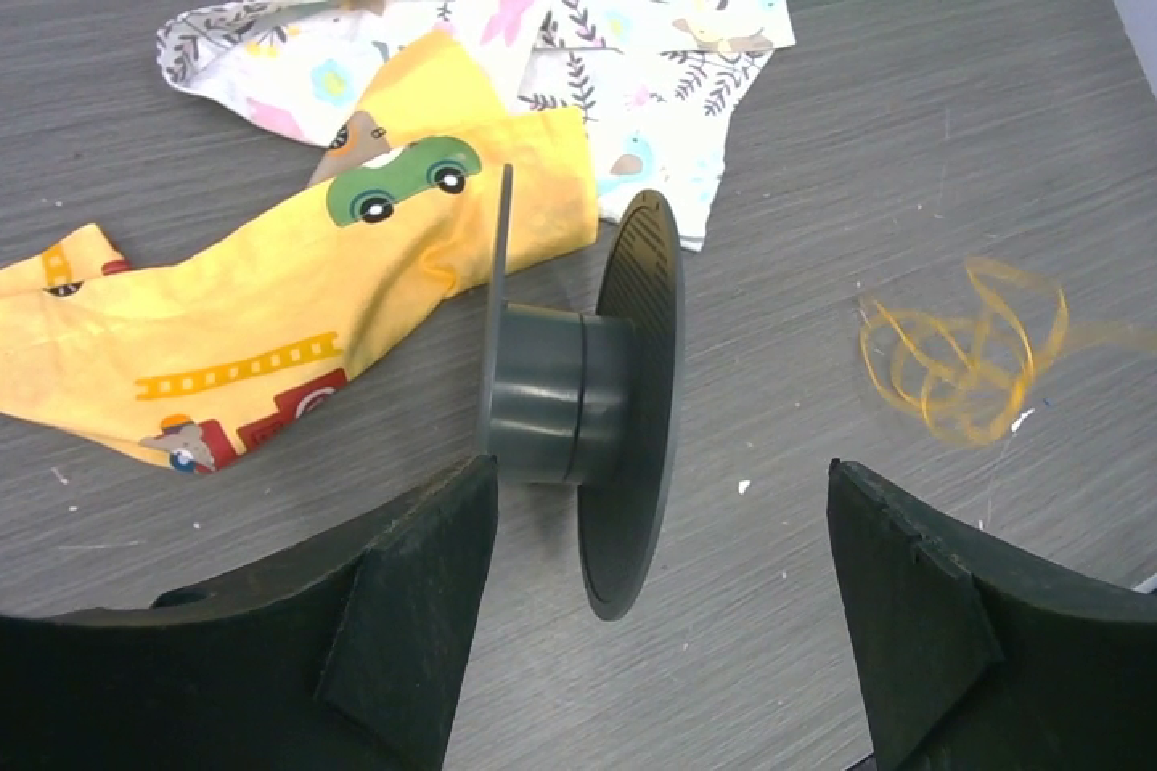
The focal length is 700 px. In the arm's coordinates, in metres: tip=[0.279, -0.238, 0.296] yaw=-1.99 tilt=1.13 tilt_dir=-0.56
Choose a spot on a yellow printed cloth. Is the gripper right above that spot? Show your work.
Yellow printed cloth: at (172, 360)
Going straight down, the gripper lands at: (524, 523)
Offset right in the picture ≈ -0.182 m
Offset up in the picture ≈ 0.077 m
Picture right, in the arm's axes = (cos(yaw), sin(yaw)) = (cos(-1.99), sin(-1.99)) = (-0.407, -0.913)
Picture up, in the arm's axes = (-sin(yaw), cos(yaw)) = (0.913, -0.407)
Move = offset right · picture right + offset up · picture up = -0.182 · (-0.407, -0.913) + 0.077 · (0.913, -0.407) = (0.144, 0.135) m
Target = tip + move = (0.279, -0.238) + (0.144, 0.135) = (0.423, -0.103) m
Distance to move = √(0.144² + 0.135²) = 0.197 m
Lined up (within 0.02 m)? 0.197 ≥ 0.02, so no
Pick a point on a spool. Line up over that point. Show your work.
Spool: at (579, 402)
Going straight down, the gripper lands at: (524, 523)
Offset right in the picture ≈ 0.006 m
Offset up in the picture ≈ 0.044 m
Picture right, in the arm's axes = (cos(yaw), sin(yaw)) = (cos(-1.99), sin(-1.99)) = (-0.407, -0.913)
Picture up, in the arm's axes = (-sin(yaw), cos(yaw)) = (0.913, -0.407)
Move = offset right · picture right + offset up · picture up = 0.006 · (-0.407, -0.913) + 0.044 · (0.913, -0.407) = (0.038, -0.023) m
Target = tip + move = (0.279, -0.238) + (0.038, -0.023) = (0.317, -0.261) m
Distance to move = √(0.038² + (-0.023)²) = 0.044 m
Lined up already (within 0.02 m)? 0.044 ≥ 0.02, so no
